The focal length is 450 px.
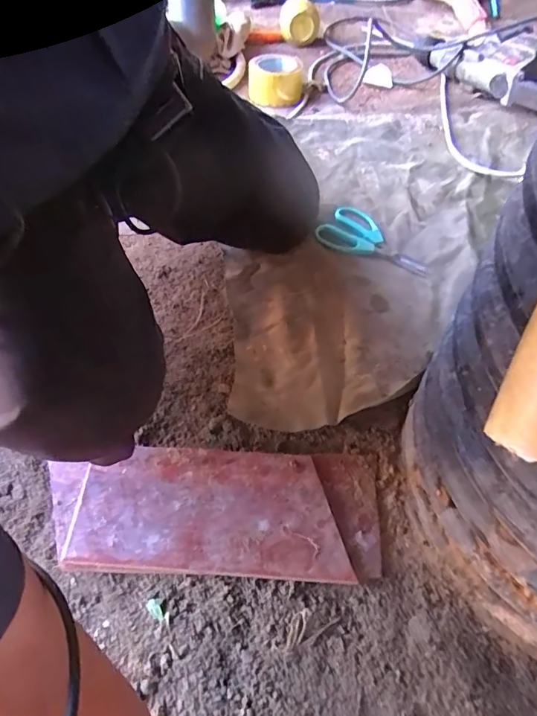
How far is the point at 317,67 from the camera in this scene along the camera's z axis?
40.39 inches

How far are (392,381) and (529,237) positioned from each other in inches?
12.12

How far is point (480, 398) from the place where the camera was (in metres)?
0.293

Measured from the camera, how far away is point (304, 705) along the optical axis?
0.375m

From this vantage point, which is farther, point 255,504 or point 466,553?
point 255,504

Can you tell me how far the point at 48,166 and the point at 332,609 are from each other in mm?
420

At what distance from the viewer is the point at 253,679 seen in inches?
15.16

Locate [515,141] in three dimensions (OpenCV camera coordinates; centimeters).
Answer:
(46.7, -40.8, 85.4)

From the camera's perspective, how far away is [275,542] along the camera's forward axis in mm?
436

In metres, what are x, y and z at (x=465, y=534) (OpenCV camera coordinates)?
(0.156, 0.139, 0.358)

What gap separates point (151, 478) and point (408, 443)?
0.266 metres

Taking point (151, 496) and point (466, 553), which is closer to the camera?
point (466, 553)

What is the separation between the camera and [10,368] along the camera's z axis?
279 mm

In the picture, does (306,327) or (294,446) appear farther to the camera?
(306,327)

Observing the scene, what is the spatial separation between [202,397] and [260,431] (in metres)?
0.085

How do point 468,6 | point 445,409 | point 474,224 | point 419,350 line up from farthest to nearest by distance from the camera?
point 468,6 > point 474,224 > point 419,350 > point 445,409

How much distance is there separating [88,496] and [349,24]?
1.282 m

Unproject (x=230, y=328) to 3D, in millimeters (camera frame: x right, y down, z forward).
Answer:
(-51, -40, 613)

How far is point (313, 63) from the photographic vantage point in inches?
41.49

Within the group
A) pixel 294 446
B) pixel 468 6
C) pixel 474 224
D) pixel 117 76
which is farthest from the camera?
pixel 468 6

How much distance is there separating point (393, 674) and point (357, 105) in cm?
96.8

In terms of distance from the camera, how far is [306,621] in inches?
16.13

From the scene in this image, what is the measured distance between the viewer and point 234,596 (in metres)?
0.421
